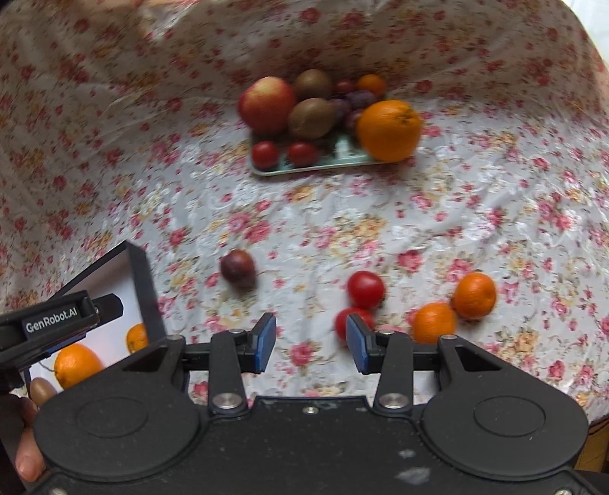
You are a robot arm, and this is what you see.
[request] For the small orange at column 434, row 320 to be kept by the crop, which half of the frame should be trimmed off, right or left?
[reply] left
[request] If the camera swivels sideways, in which direction, right or left, does the floral cloth at column 123, row 136 get centred before it is lost?
[reply] left
[request] Viewed in portrait after an anticlockwise quarter-turn, does the floral cloth at column 123, row 136 lie toward the bottom or top?
[reply] bottom
